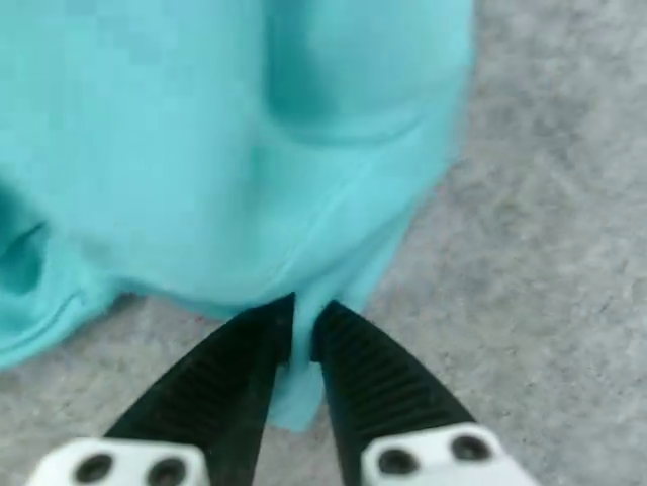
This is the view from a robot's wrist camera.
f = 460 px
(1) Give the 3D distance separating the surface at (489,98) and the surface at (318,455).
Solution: About 12 centimeters
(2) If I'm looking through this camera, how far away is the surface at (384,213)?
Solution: About 12 centimeters
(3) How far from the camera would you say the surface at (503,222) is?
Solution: About 14 centimeters
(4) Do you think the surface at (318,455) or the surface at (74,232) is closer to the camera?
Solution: The surface at (74,232)
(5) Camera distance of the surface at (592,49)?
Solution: About 12 centimeters
